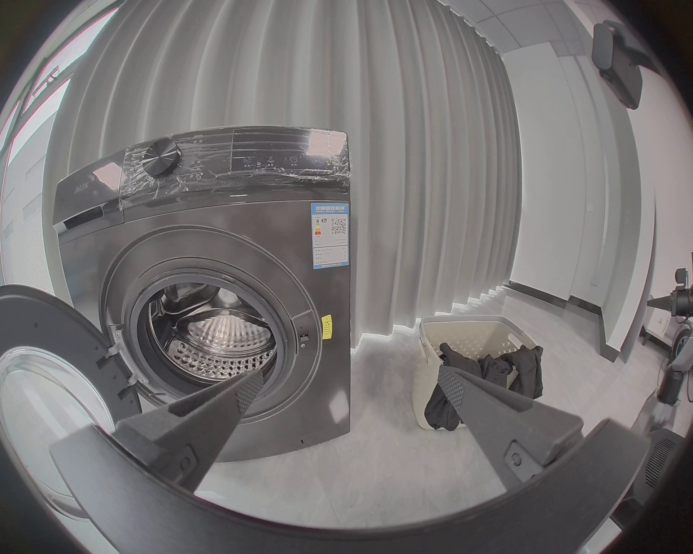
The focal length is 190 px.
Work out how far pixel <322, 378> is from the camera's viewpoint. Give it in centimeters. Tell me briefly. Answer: 39.6 cm or so.
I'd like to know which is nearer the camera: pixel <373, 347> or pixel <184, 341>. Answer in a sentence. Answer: Pixel <184, 341> sits closer.
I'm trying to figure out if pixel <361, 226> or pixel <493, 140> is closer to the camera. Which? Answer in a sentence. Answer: Pretty sure it's pixel <361, 226>.
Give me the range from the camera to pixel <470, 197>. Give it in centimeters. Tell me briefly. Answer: 111.4 cm or so.
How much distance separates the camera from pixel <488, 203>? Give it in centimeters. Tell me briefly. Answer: Looks like 118.9 cm.
